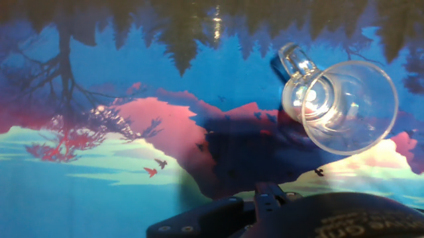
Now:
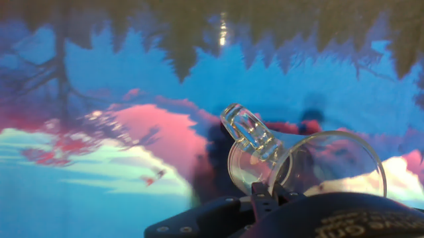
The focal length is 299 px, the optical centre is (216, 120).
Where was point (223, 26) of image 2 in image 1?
[218, 18]
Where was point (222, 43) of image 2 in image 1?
[219, 36]
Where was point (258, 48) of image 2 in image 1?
[254, 39]
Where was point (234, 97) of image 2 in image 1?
[233, 87]
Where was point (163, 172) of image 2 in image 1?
[165, 163]
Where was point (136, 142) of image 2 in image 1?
[139, 135]
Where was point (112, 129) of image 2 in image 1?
[117, 123]
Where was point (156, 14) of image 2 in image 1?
[155, 10]
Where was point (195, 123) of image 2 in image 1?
[196, 114]
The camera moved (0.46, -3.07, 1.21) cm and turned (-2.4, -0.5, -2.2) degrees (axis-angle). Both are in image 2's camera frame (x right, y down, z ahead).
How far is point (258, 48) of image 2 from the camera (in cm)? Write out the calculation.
Same point in image 1: (254, 39)
Lens distortion: small
Corrected for the turn = (254, 39) rotated by (2.4, 0.5, 2.2) degrees = (261, 27)
Parallax in y = 27 - 48 = -21 px
Pixels from centre = 27 - 120 = -93 px
Depth = (focal length × move down - pixels from centre × move ahead) / parallax = (299 × (-3.07) - (-93) × 1.21) / (-21) = (-917.93 - (-112.53)) / (-21) = -805.4 / (-21) = 38.4 cm
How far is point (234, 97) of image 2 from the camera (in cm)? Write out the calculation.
Same point in image 1: (233, 87)
Lens distortion: small
Corrected for the turn = (233, 87) rotated by (2.4, 0.5, 2.2) degrees = (237, 75)
Parallax in y = 75 - 97 = -22 px
Pixels from centre = 75 - 120 = -45 px
Depth = (focal length × move down - pixels from centre × move ahead) / parallax = (299 × (-3.07) - (-45) × 1.21) / (-22) = (-917.93 - (-54.45)) / (-22) = -863.48 / (-22) = 39.2 cm
